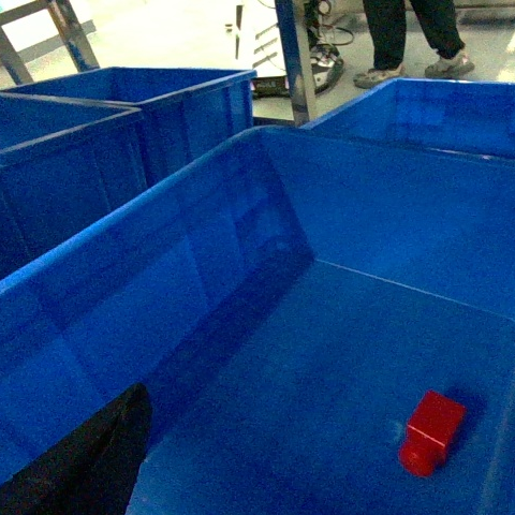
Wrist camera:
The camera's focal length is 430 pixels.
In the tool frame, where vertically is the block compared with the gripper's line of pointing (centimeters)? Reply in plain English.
Looking through the wrist camera, the vertical separation between the gripper's forward line and the block is 18.0 cm down.
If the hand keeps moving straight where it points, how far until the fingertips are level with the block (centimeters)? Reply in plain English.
Along the tool axis, the block sits beyond the tool tip by 12.8 cm.
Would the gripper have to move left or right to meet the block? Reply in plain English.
The side of the gripper that the block is on is the right.
